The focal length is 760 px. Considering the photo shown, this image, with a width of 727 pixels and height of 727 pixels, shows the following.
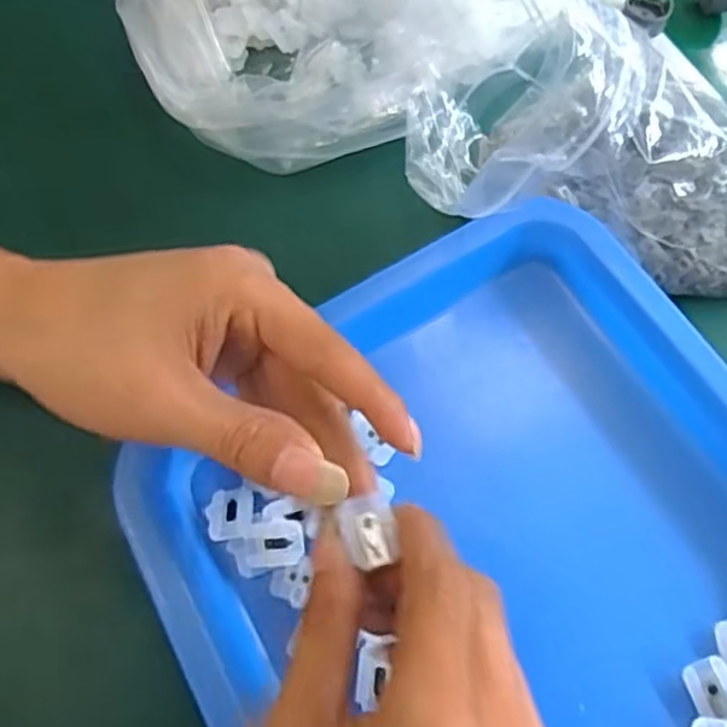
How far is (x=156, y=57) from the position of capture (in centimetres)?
35.6

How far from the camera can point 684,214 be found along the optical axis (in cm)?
32.2

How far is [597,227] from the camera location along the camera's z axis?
1.056ft

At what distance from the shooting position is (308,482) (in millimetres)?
229

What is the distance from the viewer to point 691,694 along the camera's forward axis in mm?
283

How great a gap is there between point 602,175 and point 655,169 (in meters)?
0.02

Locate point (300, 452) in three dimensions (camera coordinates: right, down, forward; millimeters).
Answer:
(-17, 23, 229)

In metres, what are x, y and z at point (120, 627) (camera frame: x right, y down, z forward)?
(-0.088, 0.092, 0.308)

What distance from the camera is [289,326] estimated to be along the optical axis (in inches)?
9.22

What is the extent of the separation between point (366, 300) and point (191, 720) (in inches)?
6.44

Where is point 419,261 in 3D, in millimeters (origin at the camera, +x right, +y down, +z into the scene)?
(26, -47, 322)

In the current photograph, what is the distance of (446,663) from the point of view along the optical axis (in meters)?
0.20

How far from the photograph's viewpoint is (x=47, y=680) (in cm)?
29.8

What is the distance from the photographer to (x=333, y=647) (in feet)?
0.75
